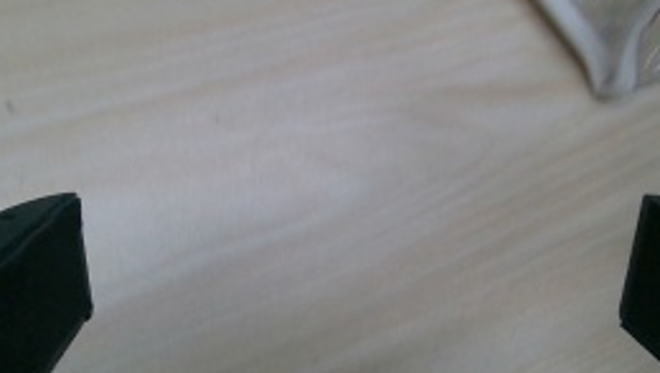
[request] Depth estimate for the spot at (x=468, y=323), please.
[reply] Approximately 165 mm.
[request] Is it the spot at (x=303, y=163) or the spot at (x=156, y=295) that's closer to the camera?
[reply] The spot at (x=156, y=295).
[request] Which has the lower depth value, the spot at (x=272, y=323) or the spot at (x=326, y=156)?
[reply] The spot at (x=272, y=323).
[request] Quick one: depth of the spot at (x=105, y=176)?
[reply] Approximately 173 mm.
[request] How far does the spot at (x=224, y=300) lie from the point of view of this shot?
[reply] Approximately 160 mm.
